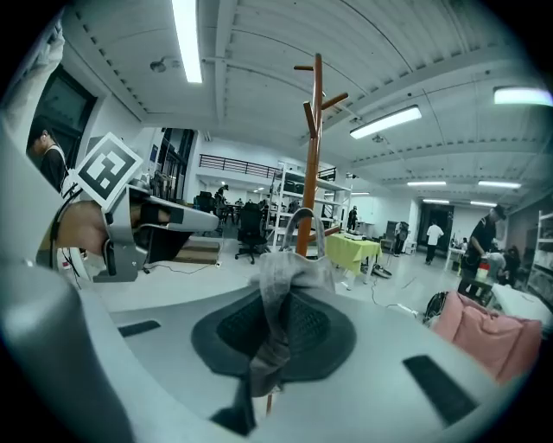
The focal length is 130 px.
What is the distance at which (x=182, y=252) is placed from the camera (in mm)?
1954

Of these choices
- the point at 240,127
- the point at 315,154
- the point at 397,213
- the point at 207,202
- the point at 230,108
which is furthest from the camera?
the point at 397,213

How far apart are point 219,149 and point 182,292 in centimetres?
727.6

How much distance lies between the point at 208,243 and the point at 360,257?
267.2 cm

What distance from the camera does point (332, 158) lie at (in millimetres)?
3189

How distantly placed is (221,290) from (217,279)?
0.262 meters

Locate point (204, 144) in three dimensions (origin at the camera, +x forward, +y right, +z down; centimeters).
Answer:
(613.3, -406.4, -414.7)

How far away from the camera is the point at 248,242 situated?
7.553 ft

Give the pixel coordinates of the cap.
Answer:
(286, 269)

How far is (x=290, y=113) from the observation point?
6.329ft

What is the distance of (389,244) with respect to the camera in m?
2.864

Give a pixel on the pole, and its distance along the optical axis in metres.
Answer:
(313, 156), 0.307 metres

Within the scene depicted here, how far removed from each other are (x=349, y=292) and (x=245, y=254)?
2018mm

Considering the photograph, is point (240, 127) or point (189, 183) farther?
point (189, 183)

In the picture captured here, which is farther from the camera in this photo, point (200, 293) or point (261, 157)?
point (261, 157)

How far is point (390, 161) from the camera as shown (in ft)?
7.580

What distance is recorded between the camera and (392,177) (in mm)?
3368

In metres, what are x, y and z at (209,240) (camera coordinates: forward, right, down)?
(2.546, -1.427, 0.455)

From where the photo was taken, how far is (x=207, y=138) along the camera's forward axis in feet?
19.938
